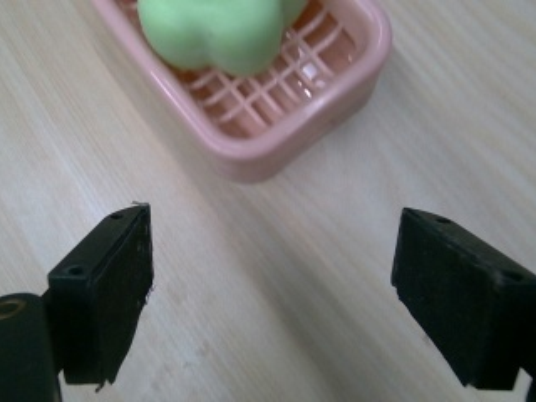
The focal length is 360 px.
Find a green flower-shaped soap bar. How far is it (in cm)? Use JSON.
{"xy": [221, 34], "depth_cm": 12.1}
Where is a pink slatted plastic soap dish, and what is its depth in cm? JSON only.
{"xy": [257, 118], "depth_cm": 15.1}
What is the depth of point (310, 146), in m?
0.160
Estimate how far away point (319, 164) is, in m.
0.159
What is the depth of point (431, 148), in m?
0.155
